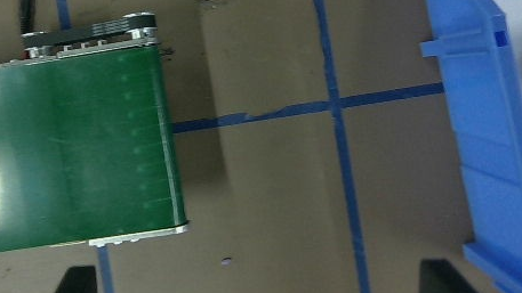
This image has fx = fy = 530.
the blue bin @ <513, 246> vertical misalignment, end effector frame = 9.4 centimetres down.
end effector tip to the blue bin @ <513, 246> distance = 33.6 centimetres.
